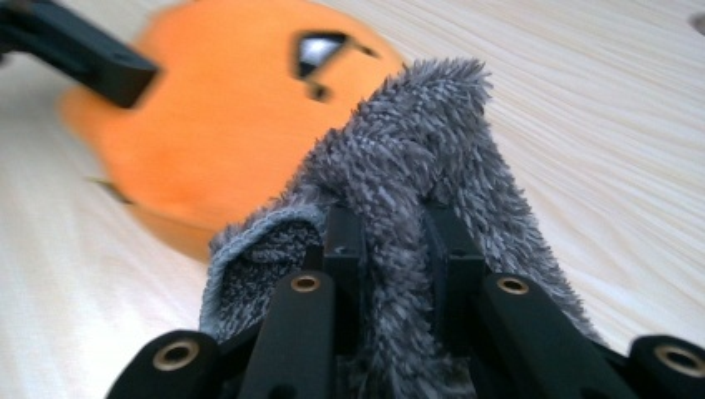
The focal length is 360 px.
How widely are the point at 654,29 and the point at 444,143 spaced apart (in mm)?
324

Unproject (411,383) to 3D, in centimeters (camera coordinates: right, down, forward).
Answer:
(1.2, 3.8, 7.5)

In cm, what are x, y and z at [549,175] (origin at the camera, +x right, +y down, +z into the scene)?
(11.3, -1.4, 20.6)

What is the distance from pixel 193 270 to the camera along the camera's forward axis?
0.575 feet

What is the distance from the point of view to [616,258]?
0.17 m

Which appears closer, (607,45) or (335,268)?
(335,268)

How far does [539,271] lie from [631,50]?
278 mm

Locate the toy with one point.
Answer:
[225, 125]

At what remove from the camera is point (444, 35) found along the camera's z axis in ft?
0.96

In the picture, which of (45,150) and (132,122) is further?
(45,150)

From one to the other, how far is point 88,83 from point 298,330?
128 mm

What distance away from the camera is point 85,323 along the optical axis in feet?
0.53

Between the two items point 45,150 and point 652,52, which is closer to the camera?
point 45,150

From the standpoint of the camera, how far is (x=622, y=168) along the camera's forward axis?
208 millimetres

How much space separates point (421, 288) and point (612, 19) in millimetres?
350

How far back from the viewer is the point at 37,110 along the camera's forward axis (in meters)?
0.25

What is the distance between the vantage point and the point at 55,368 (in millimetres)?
150

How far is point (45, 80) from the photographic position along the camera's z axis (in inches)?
10.47
